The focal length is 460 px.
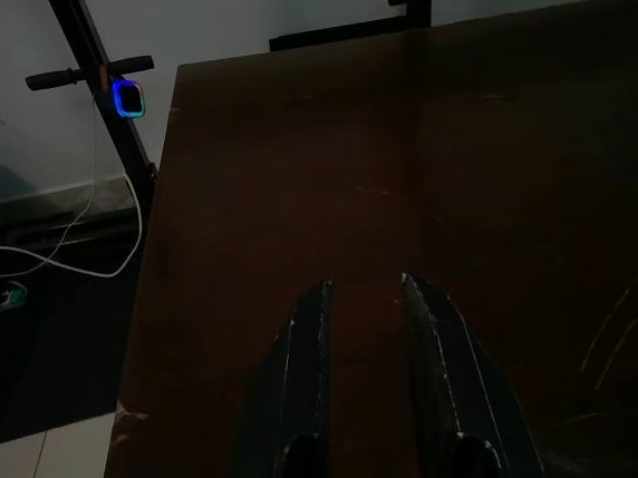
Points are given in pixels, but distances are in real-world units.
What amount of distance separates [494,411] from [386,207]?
248 millimetres

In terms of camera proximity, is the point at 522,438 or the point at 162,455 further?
the point at 162,455

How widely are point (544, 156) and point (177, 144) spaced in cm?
31.0

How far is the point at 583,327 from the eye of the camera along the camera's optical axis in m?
0.220

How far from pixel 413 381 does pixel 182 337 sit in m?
0.175

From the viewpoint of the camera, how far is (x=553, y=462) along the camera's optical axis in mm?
175

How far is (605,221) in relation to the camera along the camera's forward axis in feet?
0.901

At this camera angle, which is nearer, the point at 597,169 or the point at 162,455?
the point at 162,455

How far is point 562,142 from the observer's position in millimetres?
351

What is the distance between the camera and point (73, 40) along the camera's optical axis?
932 millimetres

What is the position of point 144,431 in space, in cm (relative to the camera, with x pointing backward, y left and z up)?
(-20.2, 7.6, -8.4)

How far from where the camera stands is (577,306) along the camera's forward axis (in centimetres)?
22.9

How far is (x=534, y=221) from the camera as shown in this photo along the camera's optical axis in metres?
0.284

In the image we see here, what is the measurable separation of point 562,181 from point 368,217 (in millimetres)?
139

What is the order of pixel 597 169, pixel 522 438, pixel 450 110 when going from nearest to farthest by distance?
pixel 522 438 < pixel 597 169 < pixel 450 110

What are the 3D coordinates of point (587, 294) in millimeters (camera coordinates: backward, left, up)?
(-234, -140, -29)

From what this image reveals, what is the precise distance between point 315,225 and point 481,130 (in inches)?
7.05

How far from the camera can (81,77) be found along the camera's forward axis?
96.0 centimetres

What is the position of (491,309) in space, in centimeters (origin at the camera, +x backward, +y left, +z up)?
(-23.5, -9.0, -3.7)

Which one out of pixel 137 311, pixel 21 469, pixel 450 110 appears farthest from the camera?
pixel 21 469

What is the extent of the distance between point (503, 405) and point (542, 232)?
0.233m

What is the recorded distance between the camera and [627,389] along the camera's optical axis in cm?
19.2

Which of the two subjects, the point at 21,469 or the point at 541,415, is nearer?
the point at 541,415
